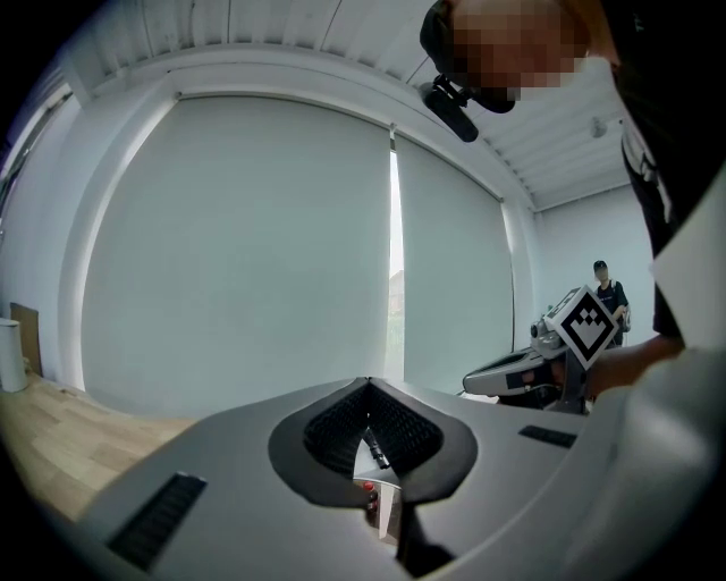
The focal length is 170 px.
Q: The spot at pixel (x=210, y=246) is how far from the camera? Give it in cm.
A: 59
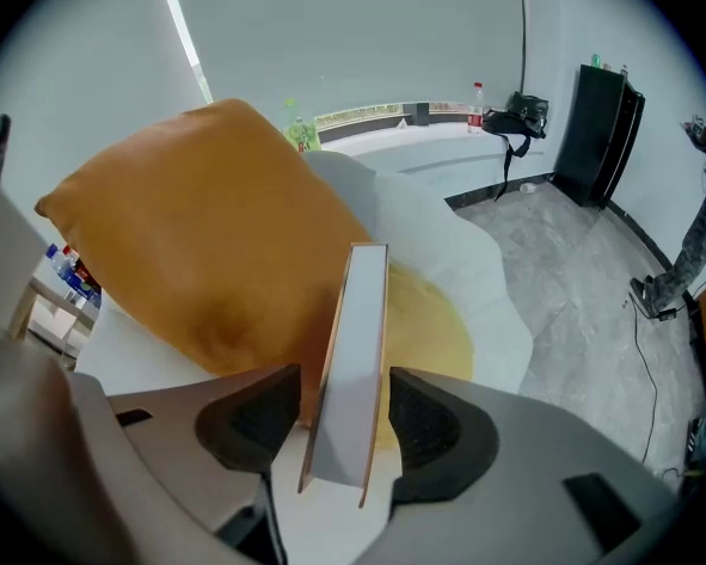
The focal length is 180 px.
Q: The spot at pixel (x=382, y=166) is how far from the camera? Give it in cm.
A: 55
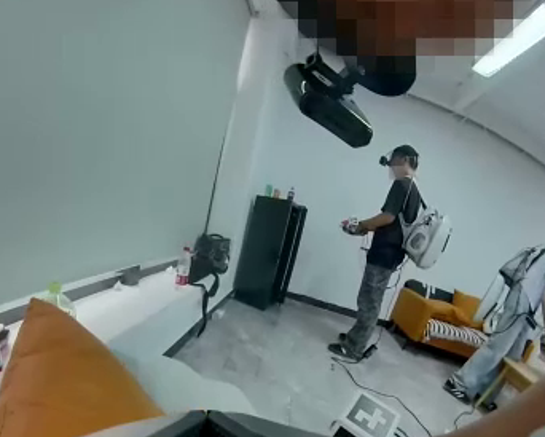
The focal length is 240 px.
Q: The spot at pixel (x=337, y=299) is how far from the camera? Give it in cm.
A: 279
